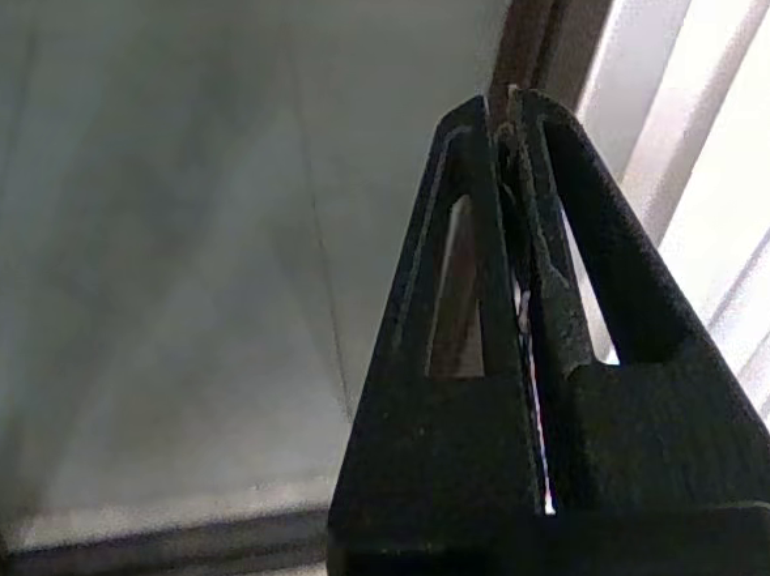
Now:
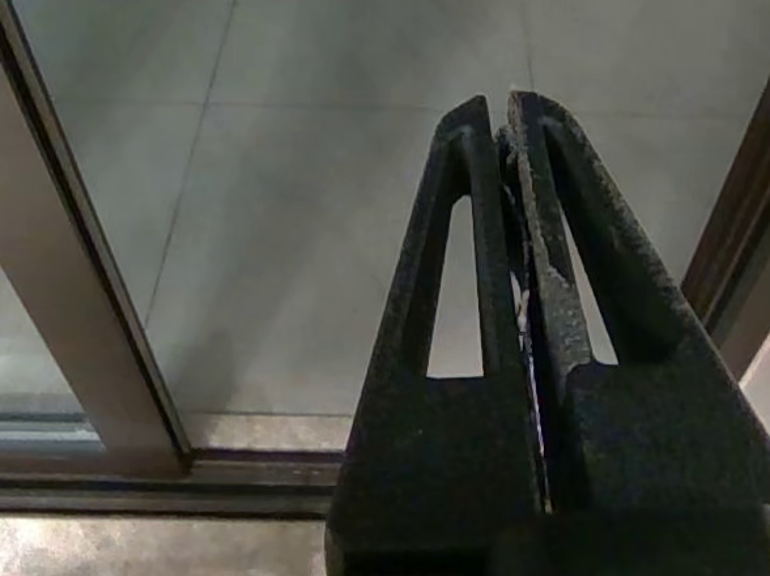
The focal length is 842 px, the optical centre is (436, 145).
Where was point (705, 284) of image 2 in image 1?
[442, 349]
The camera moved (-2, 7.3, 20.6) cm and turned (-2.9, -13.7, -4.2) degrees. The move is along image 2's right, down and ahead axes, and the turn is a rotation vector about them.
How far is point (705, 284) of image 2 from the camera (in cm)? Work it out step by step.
Match in image 1: (442, 349)
Lens distortion: small
Corrected for the turn = (442, 349) rotated by (2.9, 13.7, 4.2) degrees = (632, 317)
Shift in x = 632 - 705 = -73 px
Pixels from centre = 632 - 436 = 196 px
Depth = (focal length * move right - pixels from centre * move ahead) / shift = (842 * (-2) - 196 * 20.6) / (-73) = (-1684 - 4037.6) / (-73) = -5721.6 / (-73) = 78.4 cm
